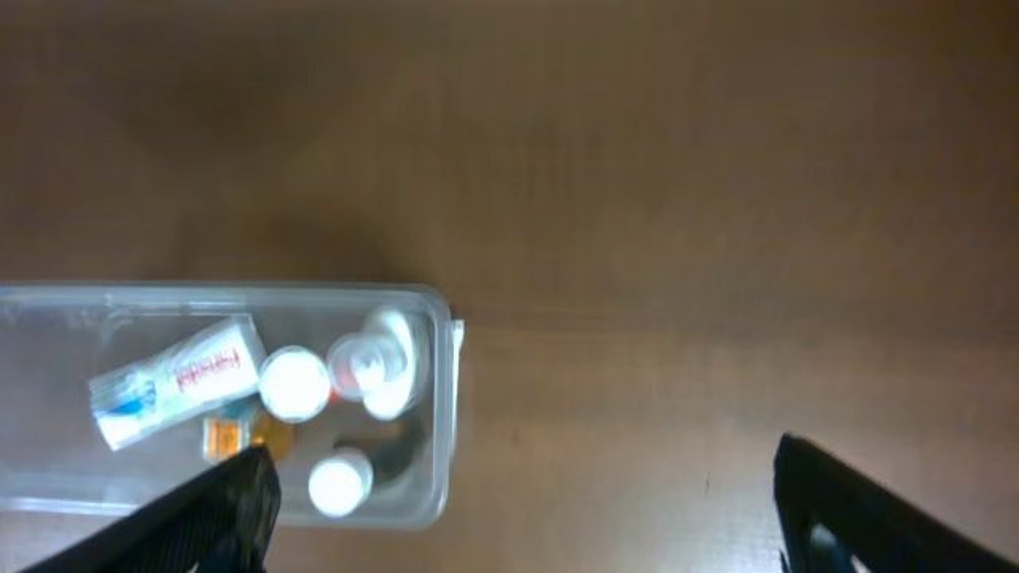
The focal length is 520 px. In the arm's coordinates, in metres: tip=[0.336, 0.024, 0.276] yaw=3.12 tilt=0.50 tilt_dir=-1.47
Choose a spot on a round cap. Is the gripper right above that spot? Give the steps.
Round cap: at (295, 387)
Where the gripper would land: (532, 360)
Gap right in the image ~ -0.113 m
Gap up in the image ~ -0.004 m
Image right, in the arm's axes = (cos(yaw), sin(yaw)) = (cos(3.12), sin(3.12)) = (-1.000, 0.022)
Image up, in the arm's axes = (-sin(yaw), cos(yaw)) = (-0.022, -1.000)
Move = gap right * image right + gap up * image up = -0.113 * (-1.000, 0.022) + (-0.004) * (-0.022, -1.000) = (0.113, 0.002) m
Goal = tip + move = (0.336, 0.024) + (0.113, 0.002) = (0.449, 0.026) m
Distance to move = sqrt(0.113**2 + 0.002**2) = 0.113 m
Lined up (within 0.02 m)? 0.113 >= 0.02, so no
